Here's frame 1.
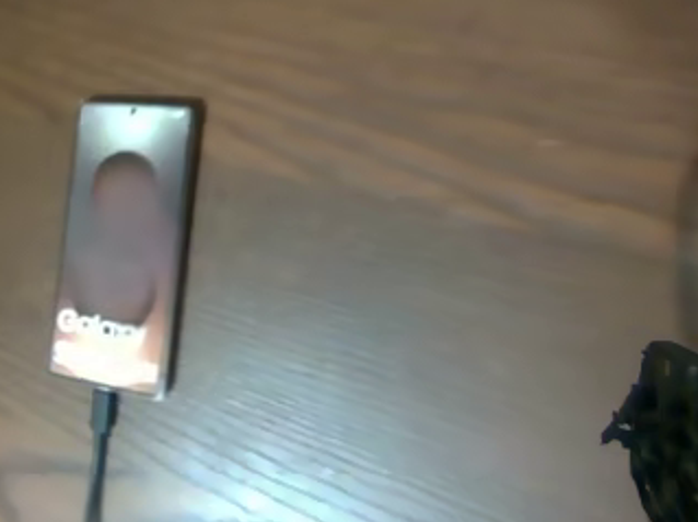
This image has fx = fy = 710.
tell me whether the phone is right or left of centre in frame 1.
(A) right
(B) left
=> B
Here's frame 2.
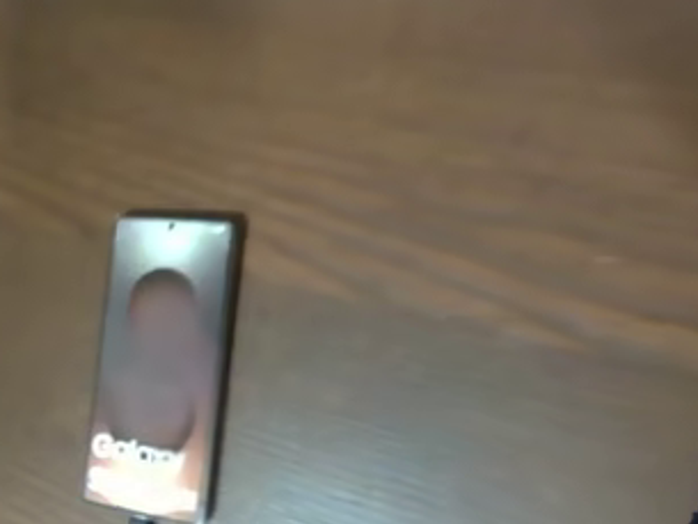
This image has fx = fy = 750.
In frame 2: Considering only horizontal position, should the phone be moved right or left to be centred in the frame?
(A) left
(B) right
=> B
